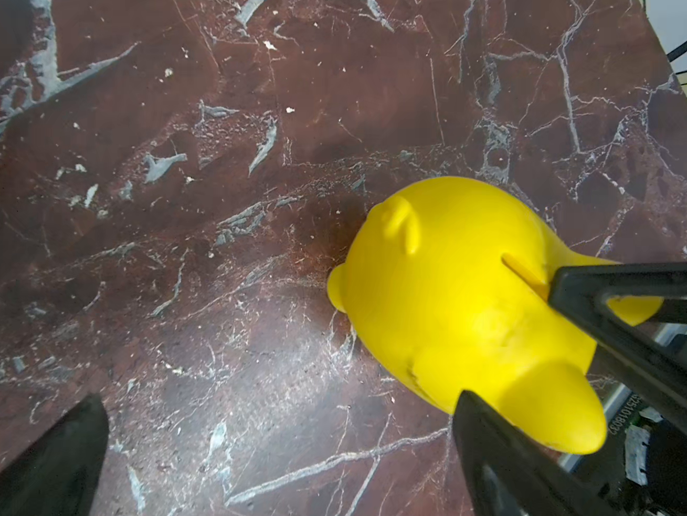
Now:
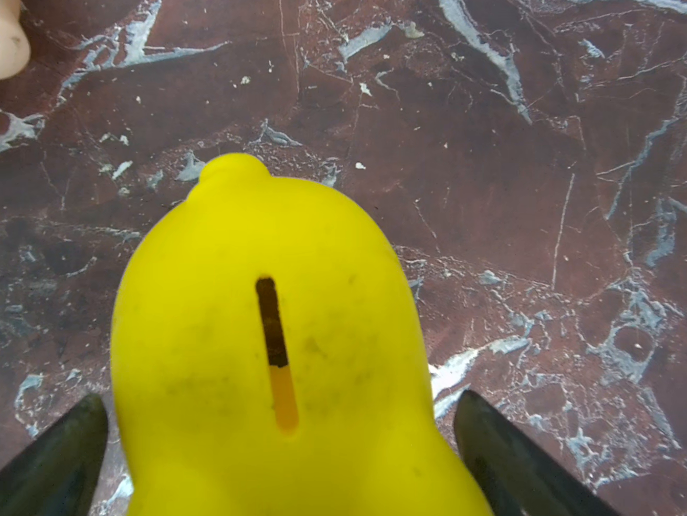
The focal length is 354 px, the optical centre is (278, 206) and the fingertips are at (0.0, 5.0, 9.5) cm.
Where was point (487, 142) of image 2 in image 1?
[370, 56]
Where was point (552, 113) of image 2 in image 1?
[404, 18]
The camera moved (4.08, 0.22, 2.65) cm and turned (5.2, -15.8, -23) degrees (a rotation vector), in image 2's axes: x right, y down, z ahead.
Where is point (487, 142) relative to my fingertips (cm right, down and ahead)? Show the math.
Same point in image 1: (370, 56)
Lens distortion: small, but non-square pixels can throw off triangulation
Depth ≈ 19.4 cm
Right of the camera ≈ 11.5 cm
Down from the camera ≈ -3.3 cm
From the fingertips = (right, down, depth) - fingertips = (11.5, -3.3, 19.4) - (0.0, 5.0, 9.5) = (11.5, -8.3, 9.9) cm
Between the fingers? no
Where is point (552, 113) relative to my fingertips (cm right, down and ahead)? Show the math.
Same point in image 1: (404, 18)
Lens distortion: small, but non-square pixels can throw off triangulation
Depth ≈ 19.8 cm
Right of the camera ≈ 15.4 cm
Down from the camera ≈ -4.9 cm
From the fingertips = (right, down, depth) - fingertips = (15.4, -4.9, 19.8) - (0.0, 5.0, 9.5) = (15.4, -9.9, 10.3) cm
Between the fingers? no
